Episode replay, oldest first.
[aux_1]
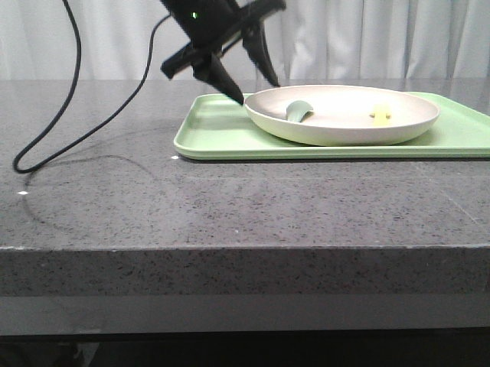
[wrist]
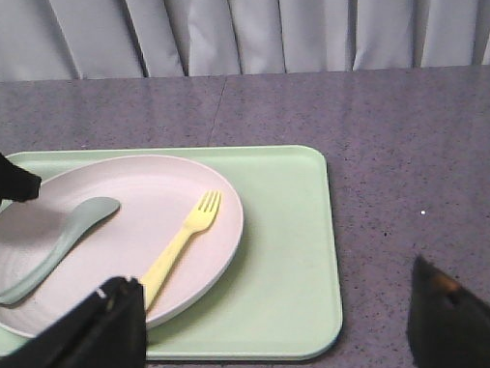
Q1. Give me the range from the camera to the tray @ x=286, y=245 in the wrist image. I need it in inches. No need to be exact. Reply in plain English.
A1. Around 17 in.

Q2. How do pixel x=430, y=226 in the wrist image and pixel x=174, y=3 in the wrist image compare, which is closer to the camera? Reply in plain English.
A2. The nearer one is pixel x=430, y=226 in the wrist image.

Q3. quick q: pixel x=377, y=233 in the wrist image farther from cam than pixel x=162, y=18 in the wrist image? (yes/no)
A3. No

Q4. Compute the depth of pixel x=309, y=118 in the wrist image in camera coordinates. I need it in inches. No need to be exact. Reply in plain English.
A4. That's 24 in.

